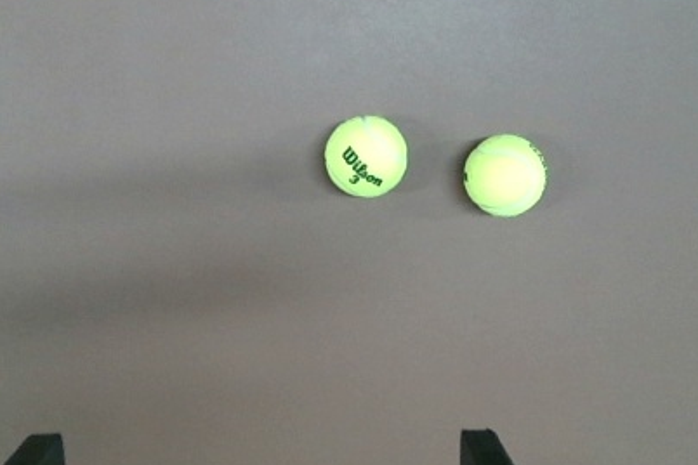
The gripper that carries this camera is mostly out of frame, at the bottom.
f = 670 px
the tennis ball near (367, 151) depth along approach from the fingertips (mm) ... 372
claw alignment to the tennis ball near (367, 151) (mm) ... right: 61; up: 54
